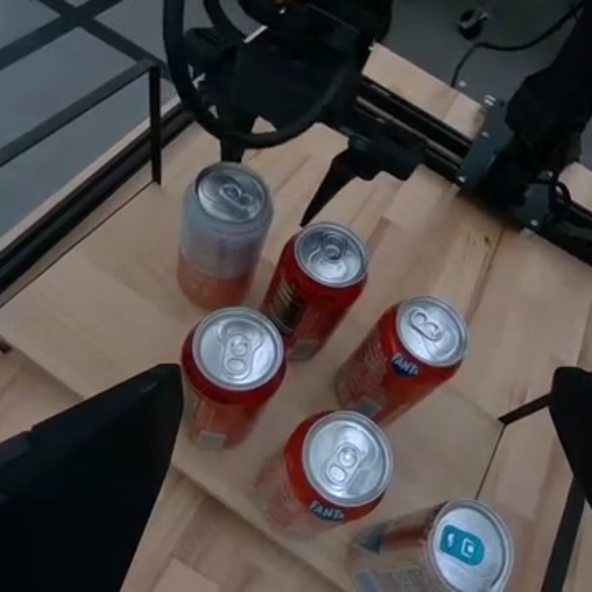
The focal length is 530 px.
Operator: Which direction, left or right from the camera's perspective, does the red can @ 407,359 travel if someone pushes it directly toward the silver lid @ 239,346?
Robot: left
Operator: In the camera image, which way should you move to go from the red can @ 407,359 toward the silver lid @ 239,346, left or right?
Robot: left
